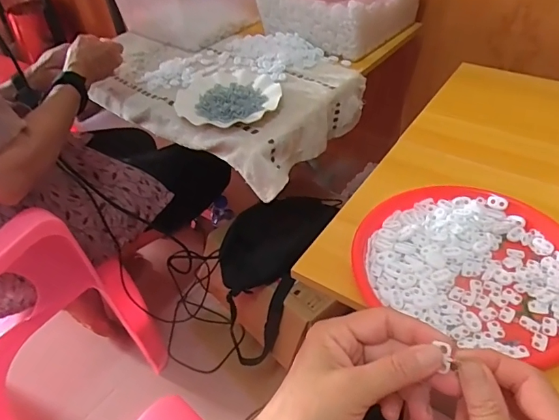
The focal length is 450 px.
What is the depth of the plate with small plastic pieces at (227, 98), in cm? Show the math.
Edges: (174, 108), (281, 88)
Actual span ≈ 19.6 cm
Span in the image = sqrt((281 - 174)^2 + (108 - 88)^2) = 109 px
Depth = focal length * actual span / span in the image = 450 * 19.6 / 109 = 80.9 cm
